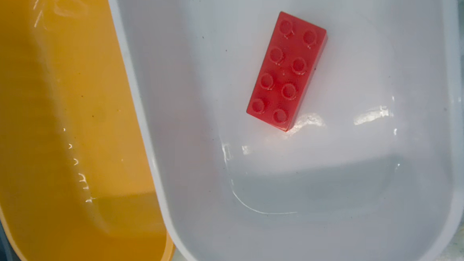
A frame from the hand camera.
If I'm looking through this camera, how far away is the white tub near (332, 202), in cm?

20.2 centimeters.

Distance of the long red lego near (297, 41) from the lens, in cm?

16.7 centimeters.

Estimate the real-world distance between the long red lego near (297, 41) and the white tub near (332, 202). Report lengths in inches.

4.3 inches.

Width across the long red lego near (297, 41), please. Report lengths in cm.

3.2 centimeters.

